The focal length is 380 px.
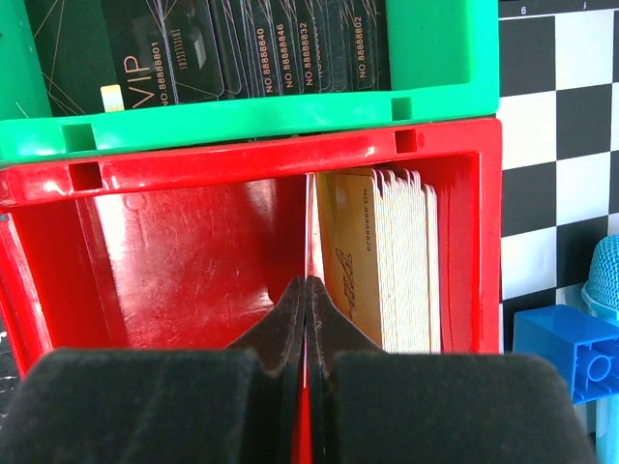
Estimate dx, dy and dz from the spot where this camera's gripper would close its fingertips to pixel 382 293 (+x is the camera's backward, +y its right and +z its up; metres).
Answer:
(0.000, 0.030, -0.003)

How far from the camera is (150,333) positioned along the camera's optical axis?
18.2cm

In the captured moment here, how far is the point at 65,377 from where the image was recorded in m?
0.032

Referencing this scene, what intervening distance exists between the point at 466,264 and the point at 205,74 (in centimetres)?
12.6

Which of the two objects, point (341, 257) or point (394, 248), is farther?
point (341, 257)

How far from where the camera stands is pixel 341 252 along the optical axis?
6.84 inches

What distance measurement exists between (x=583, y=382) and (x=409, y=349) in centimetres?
9.3

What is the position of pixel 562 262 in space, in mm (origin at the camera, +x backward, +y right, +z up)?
(-210, 141, -15)

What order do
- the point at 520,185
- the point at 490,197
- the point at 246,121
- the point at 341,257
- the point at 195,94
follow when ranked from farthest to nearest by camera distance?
1. the point at 520,185
2. the point at 341,257
3. the point at 195,94
4. the point at 490,197
5. the point at 246,121

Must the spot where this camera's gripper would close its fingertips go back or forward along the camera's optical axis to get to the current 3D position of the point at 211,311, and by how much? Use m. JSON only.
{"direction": "forward", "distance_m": 0.039}

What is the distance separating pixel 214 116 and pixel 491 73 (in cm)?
8.7

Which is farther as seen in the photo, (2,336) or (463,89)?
(2,336)

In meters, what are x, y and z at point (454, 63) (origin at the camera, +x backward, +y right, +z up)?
(-0.125, 0.048, 0.057)

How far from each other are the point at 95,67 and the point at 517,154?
0.649 ft

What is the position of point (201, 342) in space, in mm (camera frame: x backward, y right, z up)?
(-190, -54, -54)

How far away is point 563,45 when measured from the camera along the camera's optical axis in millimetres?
187

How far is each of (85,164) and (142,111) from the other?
0.78 inches

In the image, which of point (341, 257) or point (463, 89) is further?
point (341, 257)

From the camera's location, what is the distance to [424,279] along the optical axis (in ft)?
0.496

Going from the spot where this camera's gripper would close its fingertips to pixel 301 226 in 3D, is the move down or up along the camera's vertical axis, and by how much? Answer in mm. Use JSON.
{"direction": "up", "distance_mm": 24}

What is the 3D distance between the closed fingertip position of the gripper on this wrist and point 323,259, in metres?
0.047

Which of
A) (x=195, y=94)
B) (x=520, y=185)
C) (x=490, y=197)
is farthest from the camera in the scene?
(x=520, y=185)

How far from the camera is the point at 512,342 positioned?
213mm

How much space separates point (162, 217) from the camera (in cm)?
17.4

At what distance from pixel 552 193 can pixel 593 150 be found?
1.28 inches

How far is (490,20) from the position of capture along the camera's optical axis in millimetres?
115

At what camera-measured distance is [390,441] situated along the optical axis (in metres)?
0.029
